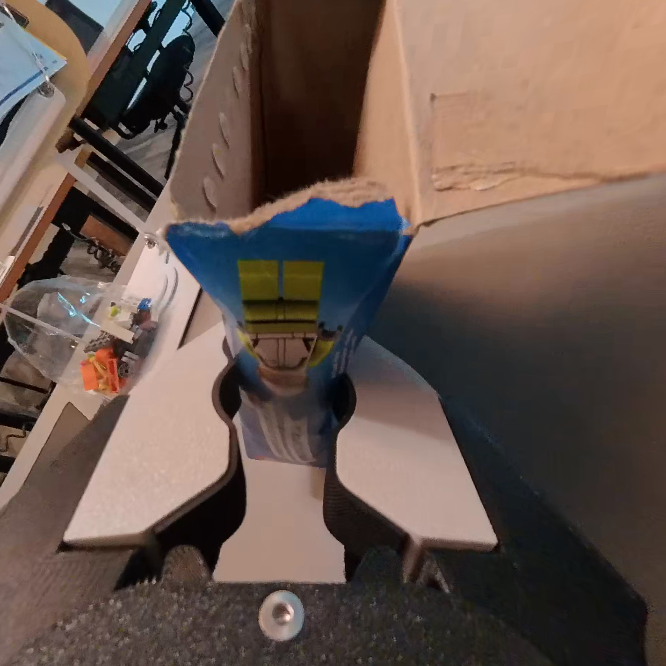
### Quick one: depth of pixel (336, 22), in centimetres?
~12.8 centimetres

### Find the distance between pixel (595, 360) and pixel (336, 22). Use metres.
~0.157 metres

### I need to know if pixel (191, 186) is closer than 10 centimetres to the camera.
yes

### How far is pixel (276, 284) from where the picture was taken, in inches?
~2.7 inches

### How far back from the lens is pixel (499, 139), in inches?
~2.6 inches

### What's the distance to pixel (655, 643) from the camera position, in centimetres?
~12.3 centimetres

